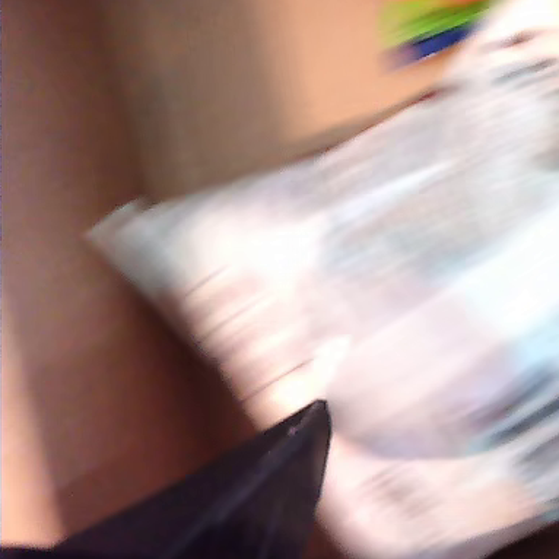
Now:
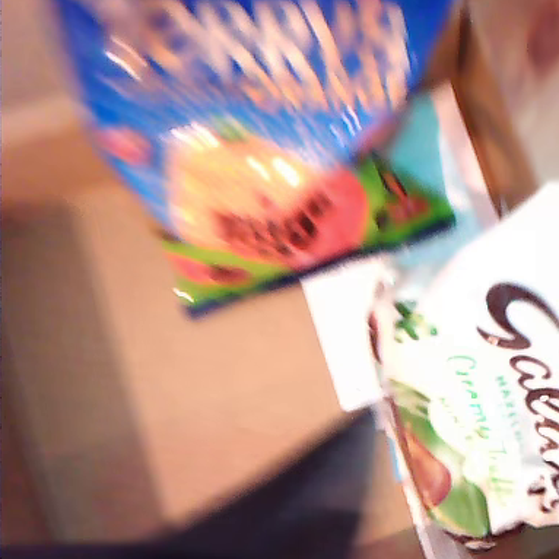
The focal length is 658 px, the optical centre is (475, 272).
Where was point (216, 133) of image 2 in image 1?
out of view
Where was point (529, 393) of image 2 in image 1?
out of view
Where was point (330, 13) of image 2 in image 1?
out of view
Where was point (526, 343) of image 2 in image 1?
out of view
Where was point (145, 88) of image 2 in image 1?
out of view
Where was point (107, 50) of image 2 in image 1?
out of view
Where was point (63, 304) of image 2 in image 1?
out of view
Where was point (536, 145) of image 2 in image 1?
out of view
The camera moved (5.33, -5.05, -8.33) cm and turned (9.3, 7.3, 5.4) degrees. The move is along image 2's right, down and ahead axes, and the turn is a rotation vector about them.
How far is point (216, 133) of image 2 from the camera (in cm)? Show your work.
Match in image 1: out of view, so can't triangulate
Depth by eye ≈ 19.3 cm
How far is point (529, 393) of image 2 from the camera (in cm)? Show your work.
Match in image 1: out of view, so can't triangulate
Depth by eye ≈ 18.5 cm
